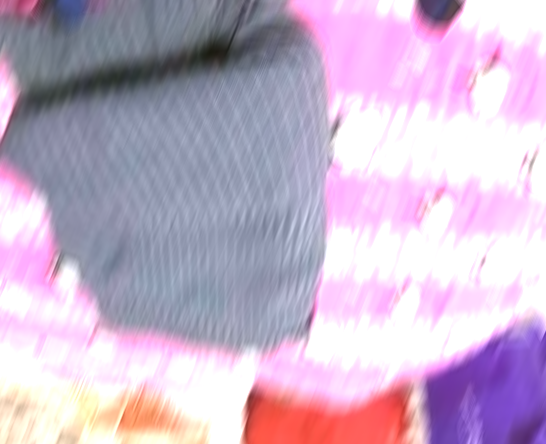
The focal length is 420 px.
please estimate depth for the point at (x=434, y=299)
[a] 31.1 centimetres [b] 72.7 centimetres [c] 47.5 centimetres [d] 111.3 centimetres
[c]
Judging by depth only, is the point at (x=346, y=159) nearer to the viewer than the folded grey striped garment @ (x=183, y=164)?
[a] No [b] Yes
[a]
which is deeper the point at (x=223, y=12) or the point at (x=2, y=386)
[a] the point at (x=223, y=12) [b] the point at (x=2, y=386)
[b]
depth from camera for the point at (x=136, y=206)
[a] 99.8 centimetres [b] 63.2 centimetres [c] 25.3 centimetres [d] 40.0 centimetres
[c]
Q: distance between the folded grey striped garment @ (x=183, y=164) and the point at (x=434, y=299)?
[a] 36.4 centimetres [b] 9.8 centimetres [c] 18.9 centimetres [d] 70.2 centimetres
[a]
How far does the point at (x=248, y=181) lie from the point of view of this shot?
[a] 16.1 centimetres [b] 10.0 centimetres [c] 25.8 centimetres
[c]
